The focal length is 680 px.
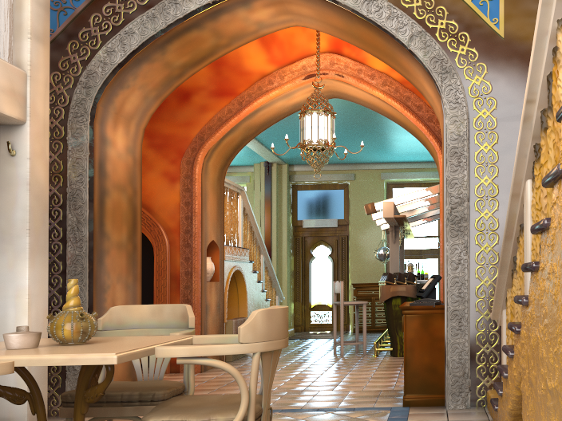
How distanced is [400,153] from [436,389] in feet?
34.6

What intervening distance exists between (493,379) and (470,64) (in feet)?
10.6

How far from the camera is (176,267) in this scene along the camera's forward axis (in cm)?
1069

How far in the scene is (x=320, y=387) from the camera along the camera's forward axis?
8329 millimetres

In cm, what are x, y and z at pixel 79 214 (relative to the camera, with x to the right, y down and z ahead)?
(-197, 7, 748)

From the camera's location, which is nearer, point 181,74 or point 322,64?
point 181,74

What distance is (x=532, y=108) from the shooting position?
145 inches

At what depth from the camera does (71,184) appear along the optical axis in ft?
24.7

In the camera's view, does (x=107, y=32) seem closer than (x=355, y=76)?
Yes

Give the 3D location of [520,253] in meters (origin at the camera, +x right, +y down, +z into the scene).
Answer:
(1.67, 0.30, 4.59)

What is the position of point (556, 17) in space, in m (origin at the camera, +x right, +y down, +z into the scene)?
(1.29, -0.93, 3.14)

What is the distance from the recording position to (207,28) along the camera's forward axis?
25.9 feet

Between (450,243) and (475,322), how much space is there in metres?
0.85

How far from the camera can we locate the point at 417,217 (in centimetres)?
1464

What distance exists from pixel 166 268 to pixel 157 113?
2.33 meters

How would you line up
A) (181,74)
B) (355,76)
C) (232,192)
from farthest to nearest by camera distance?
(232,192)
(355,76)
(181,74)

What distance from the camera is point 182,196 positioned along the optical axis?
35.3 feet

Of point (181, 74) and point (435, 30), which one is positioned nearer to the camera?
point (435, 30)

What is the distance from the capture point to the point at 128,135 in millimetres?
8393

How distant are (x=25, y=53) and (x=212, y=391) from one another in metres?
4.64

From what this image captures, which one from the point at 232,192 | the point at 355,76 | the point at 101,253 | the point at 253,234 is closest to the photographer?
the point at 101,253

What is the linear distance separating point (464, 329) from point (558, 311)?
12.8ft

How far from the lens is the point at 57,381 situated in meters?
7.45
